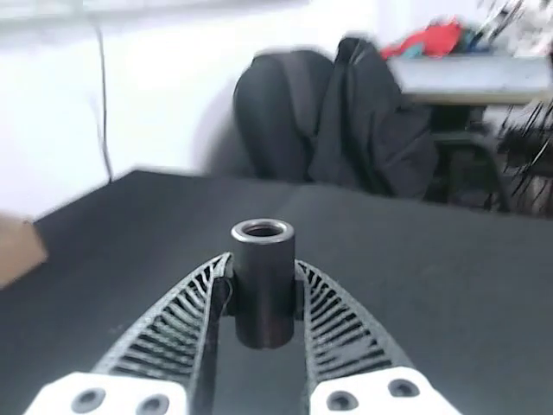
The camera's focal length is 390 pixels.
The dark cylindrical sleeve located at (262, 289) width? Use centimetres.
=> 2.0 centimetres
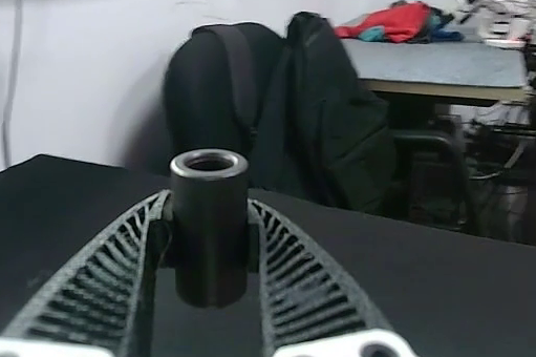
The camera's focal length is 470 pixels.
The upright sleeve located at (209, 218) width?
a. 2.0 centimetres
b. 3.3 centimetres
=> a.
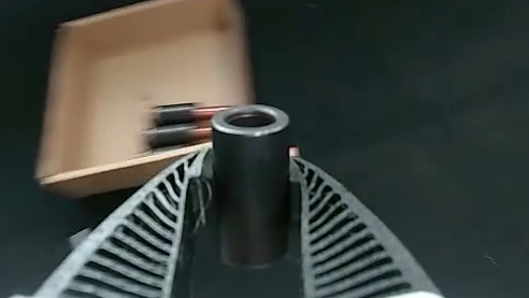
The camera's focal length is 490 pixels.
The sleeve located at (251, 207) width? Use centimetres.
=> 2.0 centimetres
